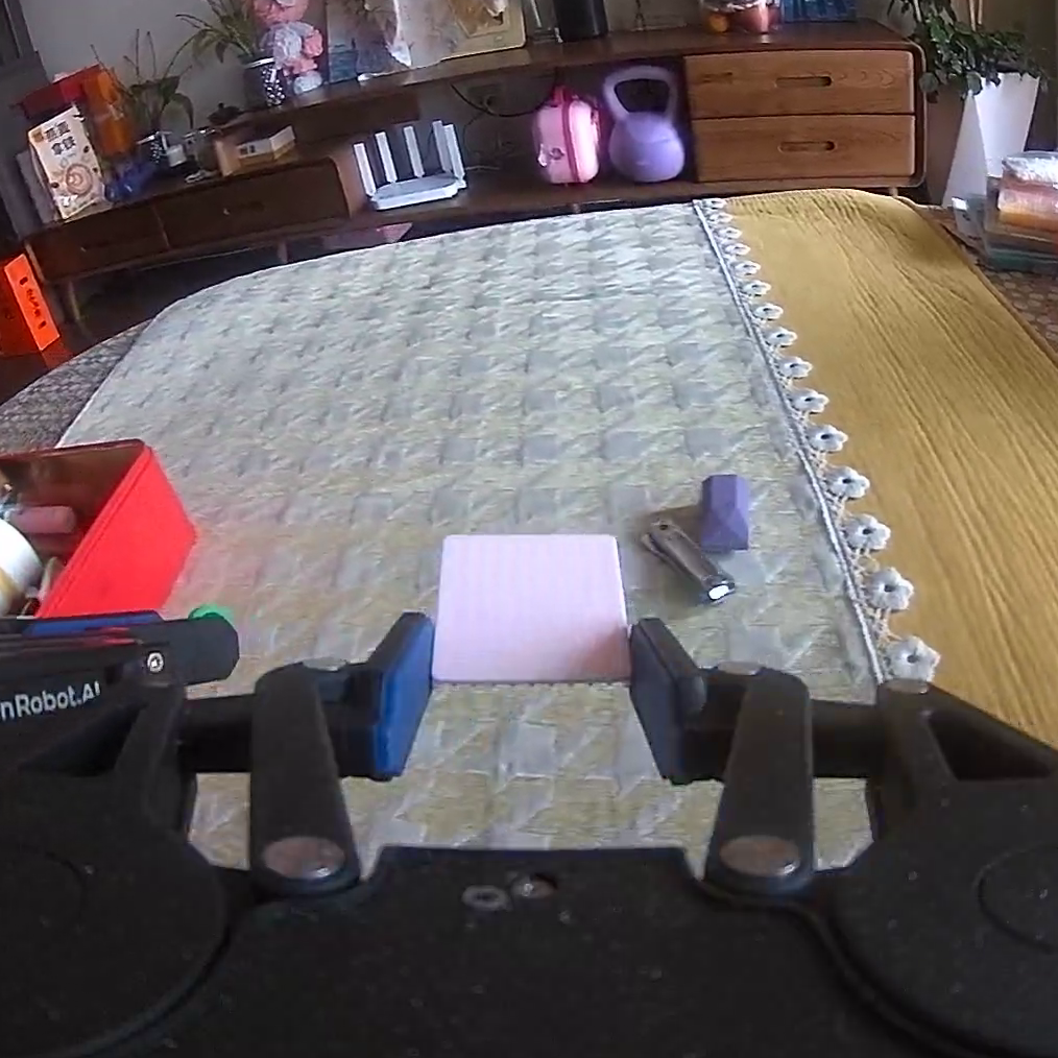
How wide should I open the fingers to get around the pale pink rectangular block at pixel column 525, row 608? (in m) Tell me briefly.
I'd say 0.035 meters.
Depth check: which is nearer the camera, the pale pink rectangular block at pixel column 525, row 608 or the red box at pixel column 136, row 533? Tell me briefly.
The pale pink rectangular block is closest.
